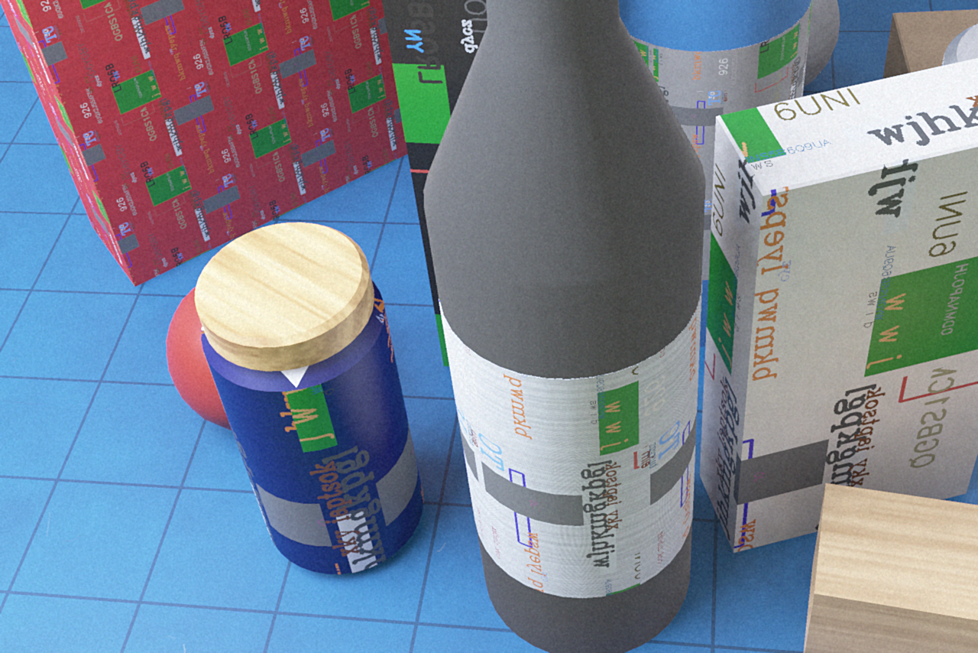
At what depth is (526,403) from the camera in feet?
1.22

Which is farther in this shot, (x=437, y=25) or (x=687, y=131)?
(x=687, y=131)

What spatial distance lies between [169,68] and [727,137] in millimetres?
275

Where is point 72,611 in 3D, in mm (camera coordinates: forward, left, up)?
(501, 156, -107)

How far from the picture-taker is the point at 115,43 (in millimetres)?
540

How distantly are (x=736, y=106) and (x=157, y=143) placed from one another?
255mm

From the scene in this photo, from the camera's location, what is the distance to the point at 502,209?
331 mm

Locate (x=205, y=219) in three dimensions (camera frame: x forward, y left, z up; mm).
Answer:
(620, 131, 49)

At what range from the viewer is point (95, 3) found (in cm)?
52.5

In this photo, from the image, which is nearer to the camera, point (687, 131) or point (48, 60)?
point (687, 131)

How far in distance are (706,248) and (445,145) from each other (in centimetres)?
20.1

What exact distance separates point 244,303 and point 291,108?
0.21 m

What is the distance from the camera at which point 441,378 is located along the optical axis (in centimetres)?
56.5

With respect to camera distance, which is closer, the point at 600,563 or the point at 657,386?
the point at 657,386

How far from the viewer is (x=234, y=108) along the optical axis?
592 mm

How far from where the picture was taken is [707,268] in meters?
0.53

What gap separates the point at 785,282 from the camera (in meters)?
0.39
